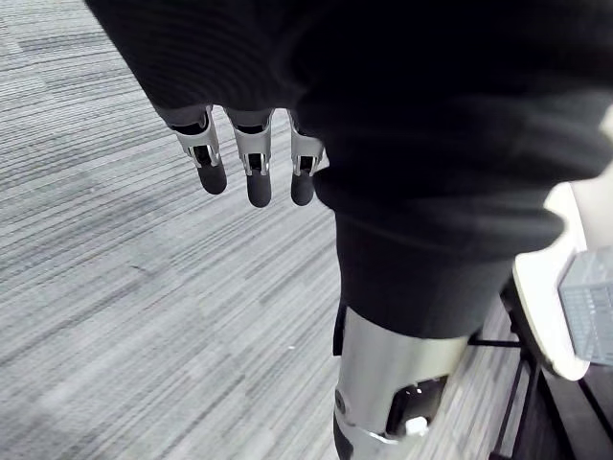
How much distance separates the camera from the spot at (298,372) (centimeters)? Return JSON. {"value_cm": 67.7}
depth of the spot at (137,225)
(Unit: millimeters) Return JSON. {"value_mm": 523}
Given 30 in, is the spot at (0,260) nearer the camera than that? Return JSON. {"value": true}
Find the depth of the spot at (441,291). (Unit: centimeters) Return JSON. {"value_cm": 5.6}
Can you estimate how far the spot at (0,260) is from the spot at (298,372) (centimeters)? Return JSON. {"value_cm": 56.5}
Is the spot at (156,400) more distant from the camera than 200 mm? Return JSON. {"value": true}
